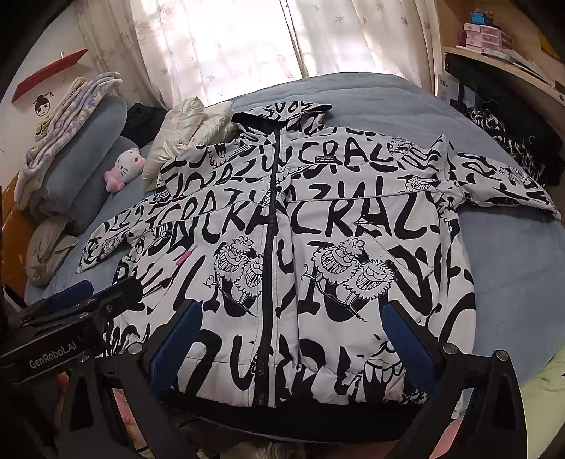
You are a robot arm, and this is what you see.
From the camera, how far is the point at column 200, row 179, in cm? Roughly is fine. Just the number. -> 59
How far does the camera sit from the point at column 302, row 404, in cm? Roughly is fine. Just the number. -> 18
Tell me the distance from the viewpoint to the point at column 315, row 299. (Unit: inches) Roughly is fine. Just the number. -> 10
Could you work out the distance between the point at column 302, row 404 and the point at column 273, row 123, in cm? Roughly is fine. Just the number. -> 79
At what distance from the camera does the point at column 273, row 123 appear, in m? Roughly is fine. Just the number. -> 0.70
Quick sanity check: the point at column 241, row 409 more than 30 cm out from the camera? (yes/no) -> no
